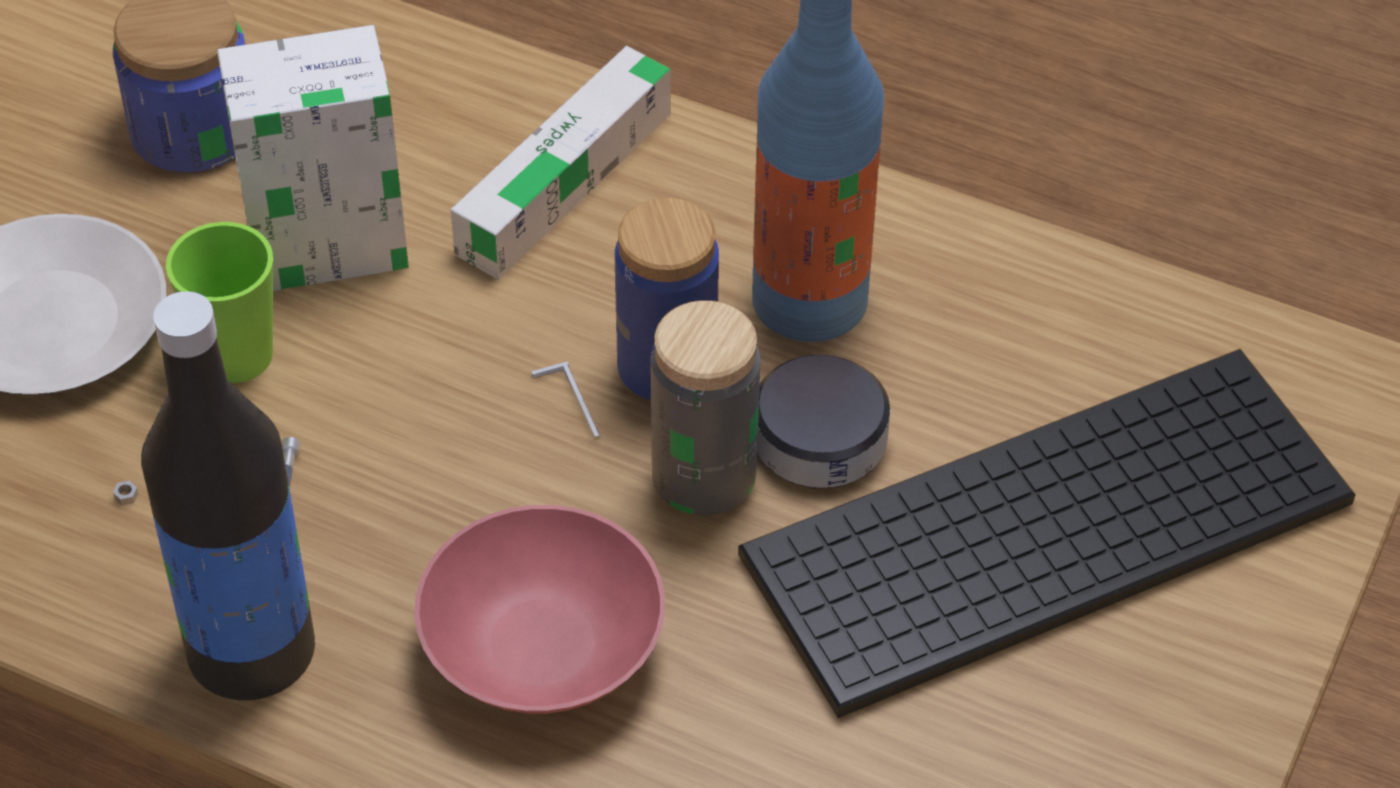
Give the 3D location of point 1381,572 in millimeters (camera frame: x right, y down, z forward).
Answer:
(616, 161, 2598)

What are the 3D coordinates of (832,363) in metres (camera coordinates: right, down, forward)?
(0.083, -0.019, 1.795)

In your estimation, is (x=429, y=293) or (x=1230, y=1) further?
(x=1230, y=1)

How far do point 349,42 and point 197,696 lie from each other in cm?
41.9

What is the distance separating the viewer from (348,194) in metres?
1.824

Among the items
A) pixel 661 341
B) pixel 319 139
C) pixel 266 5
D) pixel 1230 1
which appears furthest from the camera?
pixel 1230 1

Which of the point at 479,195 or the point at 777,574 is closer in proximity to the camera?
the point at 777,574

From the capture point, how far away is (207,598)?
1598mm

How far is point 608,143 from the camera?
6.304 feet

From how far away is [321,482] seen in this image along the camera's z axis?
177.8 cm

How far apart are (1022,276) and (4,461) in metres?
0.663

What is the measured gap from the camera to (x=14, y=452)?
5.877 ft

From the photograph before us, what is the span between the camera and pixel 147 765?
246.2cm

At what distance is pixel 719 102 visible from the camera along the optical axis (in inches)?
116.95

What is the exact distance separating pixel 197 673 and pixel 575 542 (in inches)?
9.24

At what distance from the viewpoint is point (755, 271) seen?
1.841 meters

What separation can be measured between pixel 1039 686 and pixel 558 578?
0.960 ft
